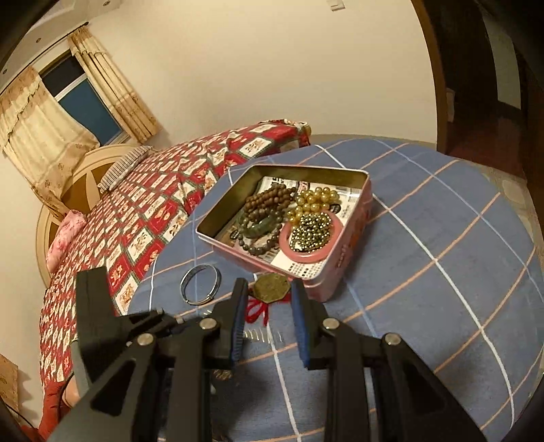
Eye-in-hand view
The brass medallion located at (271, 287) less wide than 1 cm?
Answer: No.
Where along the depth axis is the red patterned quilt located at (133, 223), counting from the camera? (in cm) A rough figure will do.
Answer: The red patterned quilt located at (133, 223) sits about 55 cm away.
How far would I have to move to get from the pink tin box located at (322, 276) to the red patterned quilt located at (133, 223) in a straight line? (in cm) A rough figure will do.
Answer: About 60 cm apart.
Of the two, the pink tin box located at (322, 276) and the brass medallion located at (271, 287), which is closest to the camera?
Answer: The brass medallion, I think.
